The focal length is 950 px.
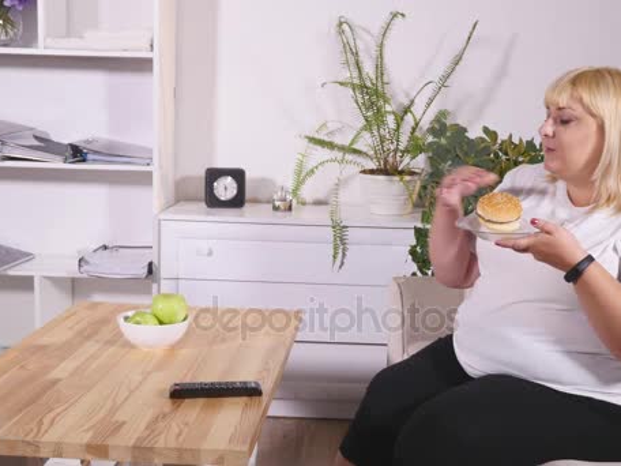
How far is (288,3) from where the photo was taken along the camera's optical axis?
3308mm

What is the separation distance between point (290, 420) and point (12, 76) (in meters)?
1.55

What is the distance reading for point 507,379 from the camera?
1.78 m

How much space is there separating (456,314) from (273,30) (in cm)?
150

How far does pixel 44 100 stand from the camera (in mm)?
3382

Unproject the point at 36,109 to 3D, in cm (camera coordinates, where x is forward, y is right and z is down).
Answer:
(339, -98, -44)

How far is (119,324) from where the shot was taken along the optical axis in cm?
207

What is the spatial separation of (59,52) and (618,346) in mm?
2115

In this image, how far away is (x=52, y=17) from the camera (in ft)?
10.3

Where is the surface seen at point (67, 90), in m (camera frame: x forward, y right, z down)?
(3.38, -0.86, -0.50)

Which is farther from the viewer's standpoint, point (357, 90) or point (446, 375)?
point (357, 90)

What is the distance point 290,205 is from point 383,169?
13.1 inches

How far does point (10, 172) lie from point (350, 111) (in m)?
1.25

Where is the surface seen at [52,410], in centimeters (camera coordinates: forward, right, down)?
(166, -45, 31)

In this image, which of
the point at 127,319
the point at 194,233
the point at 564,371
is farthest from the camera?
the point at 194,233

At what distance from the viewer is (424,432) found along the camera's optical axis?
1.74m

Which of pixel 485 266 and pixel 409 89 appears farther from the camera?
pixel 409 89

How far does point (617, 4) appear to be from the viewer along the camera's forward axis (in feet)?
10.8

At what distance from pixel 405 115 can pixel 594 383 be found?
1623 mm

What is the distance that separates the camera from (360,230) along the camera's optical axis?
9.92ft

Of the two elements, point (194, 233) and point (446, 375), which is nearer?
point (446, 375)

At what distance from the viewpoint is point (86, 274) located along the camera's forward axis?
10.3 feet

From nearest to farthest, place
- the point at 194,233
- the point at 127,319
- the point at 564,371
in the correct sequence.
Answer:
1. the point at 564,371
2. the point at 127,319
3. the point at 194,233
